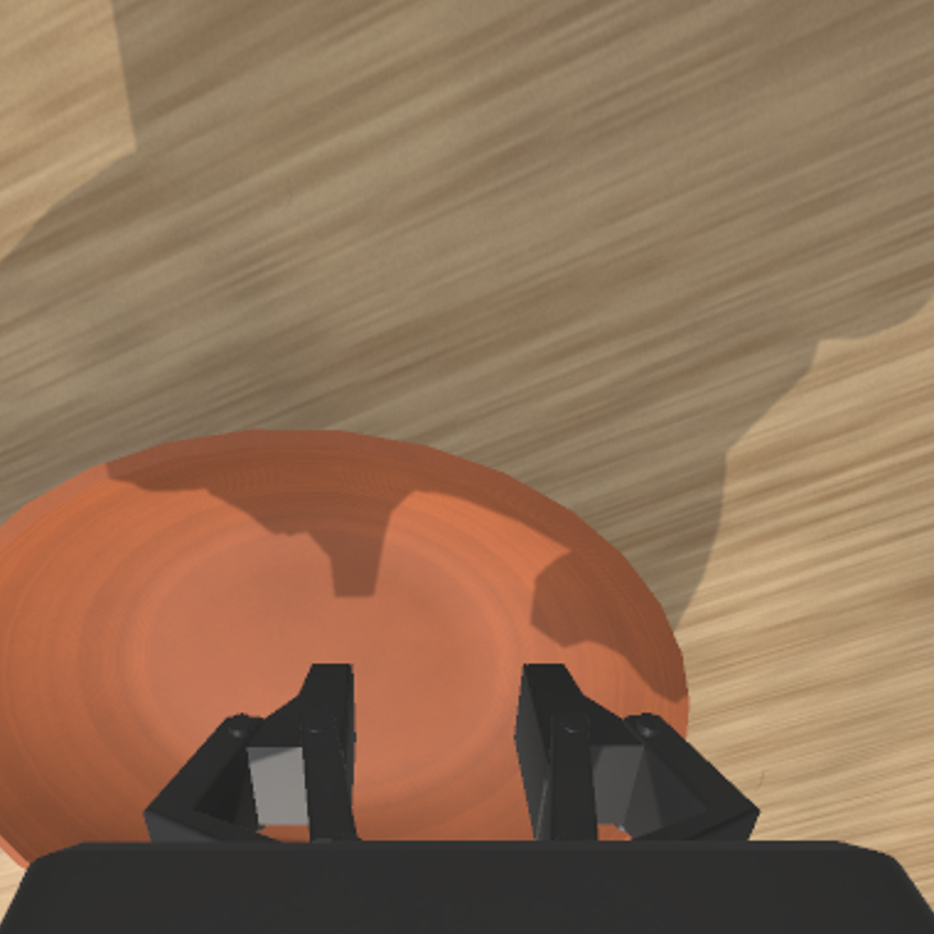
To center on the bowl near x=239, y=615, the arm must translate left.
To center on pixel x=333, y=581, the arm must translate left.
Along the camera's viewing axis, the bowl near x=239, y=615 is 170 mm out.
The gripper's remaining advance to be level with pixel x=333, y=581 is 22 mm.
